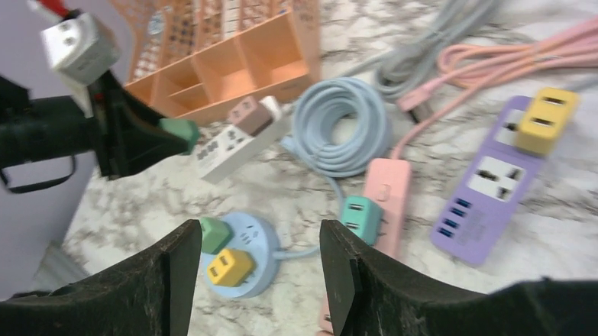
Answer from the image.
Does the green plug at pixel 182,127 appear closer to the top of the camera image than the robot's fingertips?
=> Yes.
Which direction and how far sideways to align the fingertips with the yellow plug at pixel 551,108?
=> Right 8.4 inches.
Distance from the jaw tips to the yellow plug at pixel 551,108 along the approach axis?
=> 4.6 inches.
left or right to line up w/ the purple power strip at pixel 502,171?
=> Right.
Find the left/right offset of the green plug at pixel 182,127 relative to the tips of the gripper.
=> Left 3.9 inches.
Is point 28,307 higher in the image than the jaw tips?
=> No.
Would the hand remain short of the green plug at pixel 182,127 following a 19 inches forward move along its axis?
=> No.
